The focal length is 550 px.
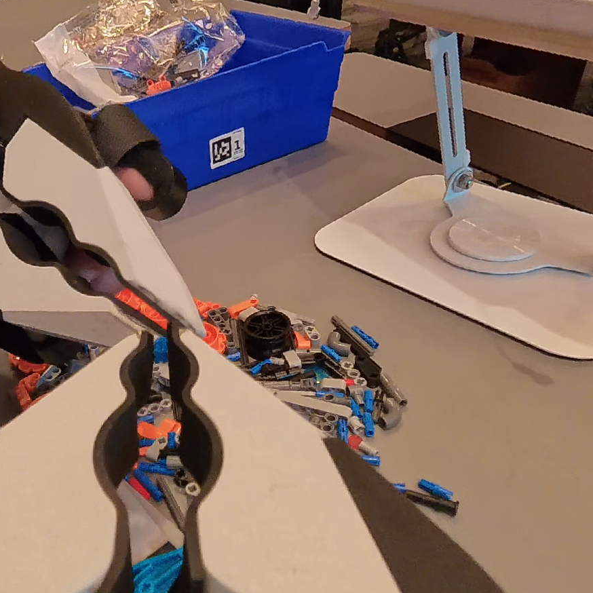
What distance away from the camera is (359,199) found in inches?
21.70

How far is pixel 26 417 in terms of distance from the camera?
3.47 inches

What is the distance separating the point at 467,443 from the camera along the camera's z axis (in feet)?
1.038

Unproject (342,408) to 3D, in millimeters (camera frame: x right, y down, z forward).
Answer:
(23, 67, 323)

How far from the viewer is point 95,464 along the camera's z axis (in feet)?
0.262

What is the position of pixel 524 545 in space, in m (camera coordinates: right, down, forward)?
(0.100, 0.117, 0.267)

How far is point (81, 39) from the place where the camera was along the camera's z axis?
0.624 metres

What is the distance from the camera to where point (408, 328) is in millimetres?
398

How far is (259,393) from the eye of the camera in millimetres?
106

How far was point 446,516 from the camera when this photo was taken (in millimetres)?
278

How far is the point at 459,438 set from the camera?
31.9 centimetres
